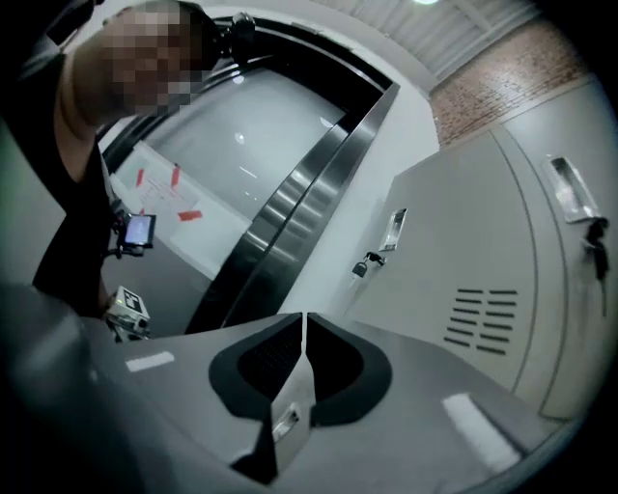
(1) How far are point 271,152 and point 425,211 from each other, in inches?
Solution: 22.6
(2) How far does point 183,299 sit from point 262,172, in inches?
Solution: 20.6
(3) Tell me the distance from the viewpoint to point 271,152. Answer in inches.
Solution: 21.1
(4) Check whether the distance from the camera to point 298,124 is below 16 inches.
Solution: no
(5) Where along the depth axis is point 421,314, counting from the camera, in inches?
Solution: 5.9
